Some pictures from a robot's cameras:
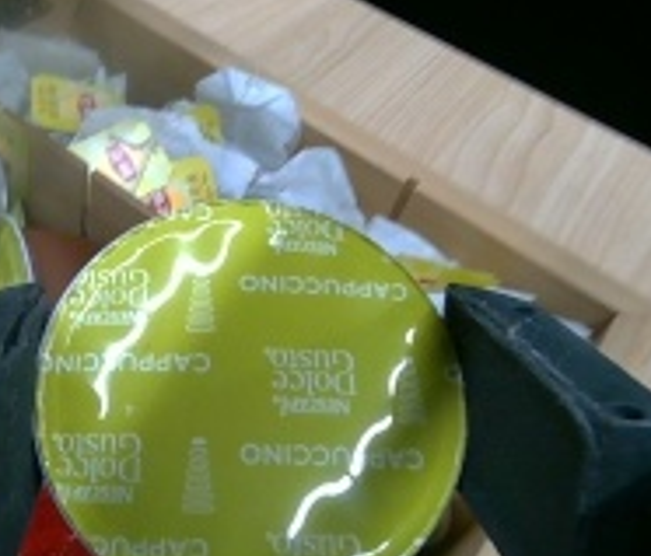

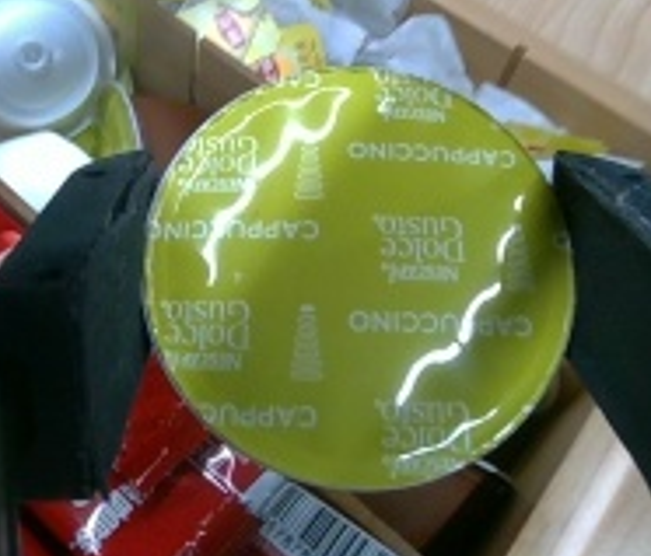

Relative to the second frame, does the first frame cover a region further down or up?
up
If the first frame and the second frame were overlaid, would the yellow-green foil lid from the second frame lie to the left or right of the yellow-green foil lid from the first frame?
right
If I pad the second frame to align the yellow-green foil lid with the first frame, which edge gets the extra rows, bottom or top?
top
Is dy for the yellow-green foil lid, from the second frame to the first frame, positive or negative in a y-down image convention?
positive
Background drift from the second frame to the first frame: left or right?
left
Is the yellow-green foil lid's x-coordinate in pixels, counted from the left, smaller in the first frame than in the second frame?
yes
